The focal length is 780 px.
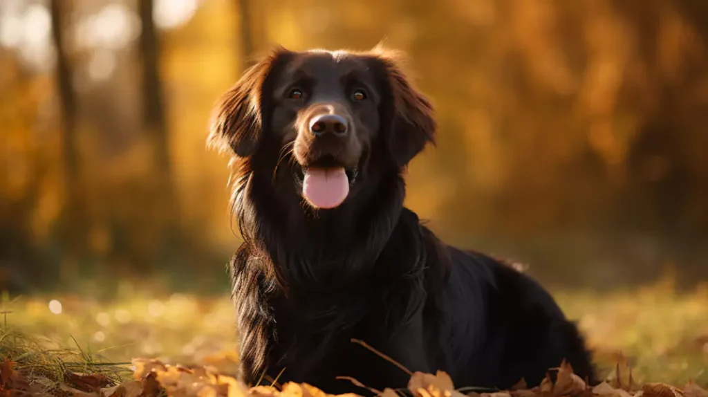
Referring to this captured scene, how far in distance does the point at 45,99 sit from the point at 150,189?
300cm

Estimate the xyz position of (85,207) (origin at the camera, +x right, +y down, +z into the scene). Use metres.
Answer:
(-3.48, 0.12, 10.13)

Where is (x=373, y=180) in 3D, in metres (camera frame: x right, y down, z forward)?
(0.09, -0.09, 3.82)

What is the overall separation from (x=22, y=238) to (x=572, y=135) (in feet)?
31.6

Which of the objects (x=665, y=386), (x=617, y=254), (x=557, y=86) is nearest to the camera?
(x=665, y=386)

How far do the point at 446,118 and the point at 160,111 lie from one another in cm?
671

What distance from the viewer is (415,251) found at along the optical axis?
151 inches

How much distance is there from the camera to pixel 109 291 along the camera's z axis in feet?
28.7

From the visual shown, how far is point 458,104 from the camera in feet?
53.7

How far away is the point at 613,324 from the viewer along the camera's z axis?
23.3 ft

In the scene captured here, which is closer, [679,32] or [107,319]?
[107,319]

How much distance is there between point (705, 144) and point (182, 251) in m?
8.45

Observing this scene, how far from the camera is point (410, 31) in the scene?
16516mm

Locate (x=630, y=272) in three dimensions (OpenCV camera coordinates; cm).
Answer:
(404, 108, 1142)

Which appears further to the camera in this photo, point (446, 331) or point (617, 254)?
point (617, 254)

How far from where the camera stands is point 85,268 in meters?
9.43

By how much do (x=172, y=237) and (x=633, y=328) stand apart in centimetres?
613

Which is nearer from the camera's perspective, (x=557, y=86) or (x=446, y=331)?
(x=446, y=331)

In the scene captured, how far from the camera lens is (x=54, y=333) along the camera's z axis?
5.01 metres

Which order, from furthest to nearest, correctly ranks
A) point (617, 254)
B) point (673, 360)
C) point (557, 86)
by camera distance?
point (557, 86)
point (617, 254)
point (673, 360)

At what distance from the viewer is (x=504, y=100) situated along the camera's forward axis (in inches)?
616

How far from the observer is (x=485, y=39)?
52.5ft

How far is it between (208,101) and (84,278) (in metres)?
10.8
